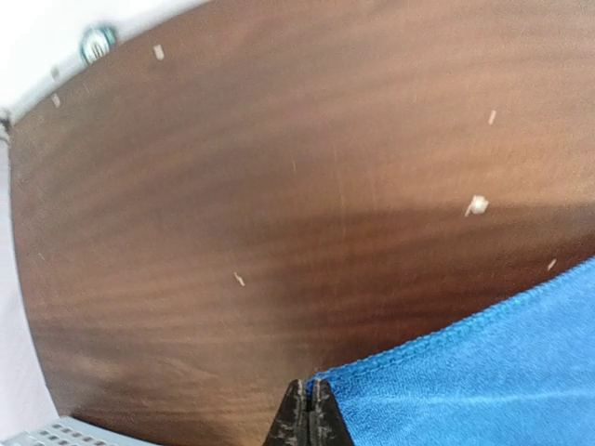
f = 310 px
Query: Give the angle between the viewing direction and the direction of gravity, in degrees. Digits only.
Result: 12
